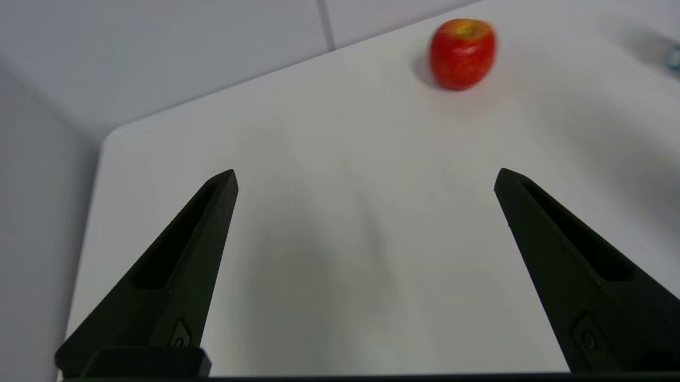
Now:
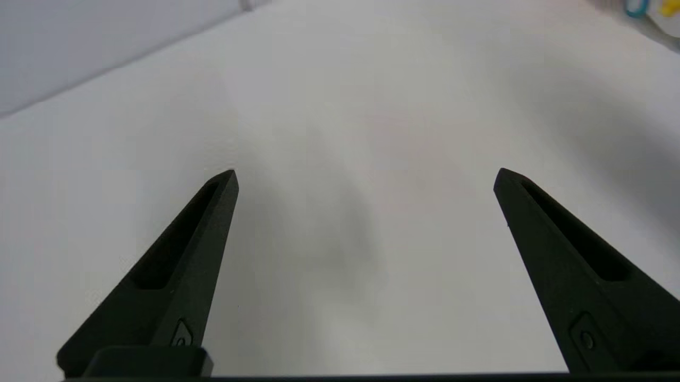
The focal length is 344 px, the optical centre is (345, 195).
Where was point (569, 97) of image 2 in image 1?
[613, 134]
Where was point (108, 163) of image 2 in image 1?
[222, 150]
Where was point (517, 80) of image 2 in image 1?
[565, 117]
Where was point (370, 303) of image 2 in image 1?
[412, 276]
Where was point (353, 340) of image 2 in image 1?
[395, 302]
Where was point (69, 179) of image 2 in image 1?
[193, 159]
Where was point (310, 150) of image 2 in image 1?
[378, 156]
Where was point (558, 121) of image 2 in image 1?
[599, 152]
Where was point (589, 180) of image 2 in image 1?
[624, 203]
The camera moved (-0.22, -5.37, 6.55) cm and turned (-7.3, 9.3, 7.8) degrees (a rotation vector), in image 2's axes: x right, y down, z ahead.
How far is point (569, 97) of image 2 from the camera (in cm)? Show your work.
Same point in image 1: (613, 134)
Lens distortion: small
Without the rotation = (613, 134) rotated by (7.3, -9.3, -7.8) degrees = (528, 66)
Parallax in x = 528 - 569 = -41 px
Pixels from centre = 528 - 345 = 183 px
Depth = (focal length * move right - pixels from centre * move ahead) / parallax = (344 * (-0.22) - 183 * 6.55) / (-41) = (-75.68 - 1198.65) / (-41) = -1274.33 / (-41) = 31.1 cm
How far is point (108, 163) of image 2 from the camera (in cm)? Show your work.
Same point in image 1: (222, 150)
Lens distortion: small
Without the rotation = (222, 150) rotated by (7.3, -9.3, -7.8) degrees = (142, 122)
Parallax in y = 122 - 163 = -41 px
Pixels from centre = 122 - 195 = -73 px
Depth = (focal length * move down - pixels from centre * move ahead) / parallax = (344 * (-5.37) - (-73) * 6.55) / (-41) = (-1847.28 - (-478.15)) / (-41) = -1369.13 / (-41) = 33.4 cm
